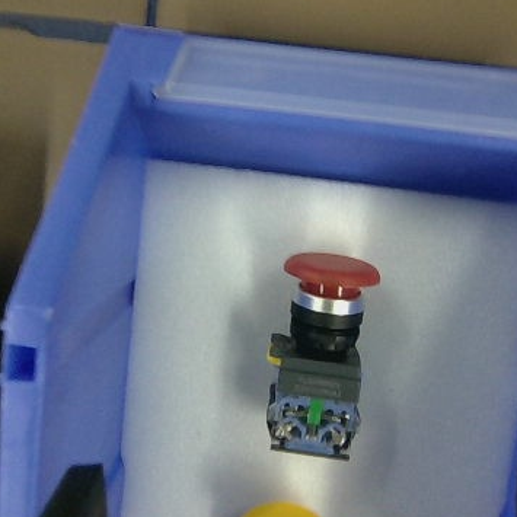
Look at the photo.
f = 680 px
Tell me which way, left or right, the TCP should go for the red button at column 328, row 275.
right
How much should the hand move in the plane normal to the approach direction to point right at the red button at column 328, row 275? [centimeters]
1.5 right, then 3.0 up
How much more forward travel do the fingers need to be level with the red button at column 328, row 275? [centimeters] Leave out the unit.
10.3
